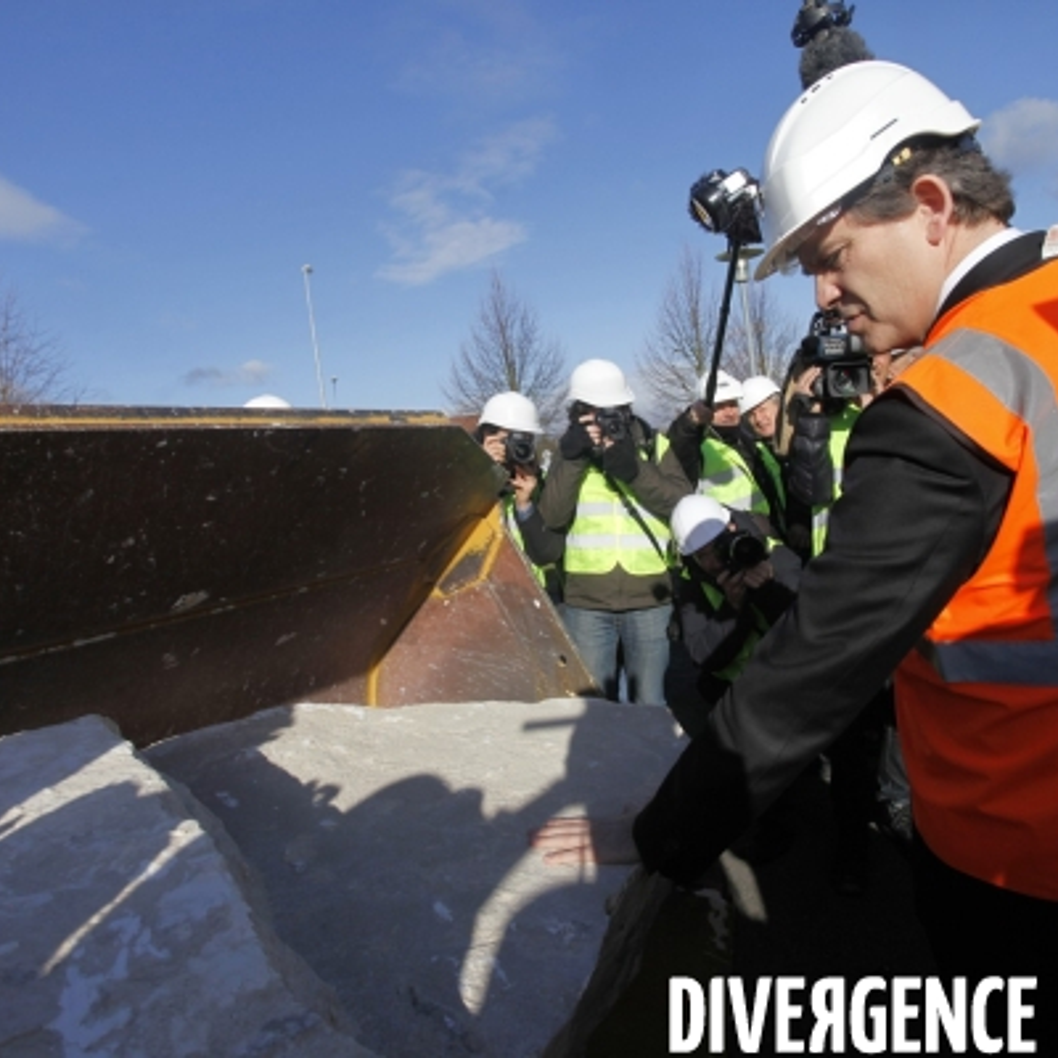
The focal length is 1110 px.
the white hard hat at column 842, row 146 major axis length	0.29 metres
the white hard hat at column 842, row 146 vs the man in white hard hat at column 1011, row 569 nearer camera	the man in white hard hat
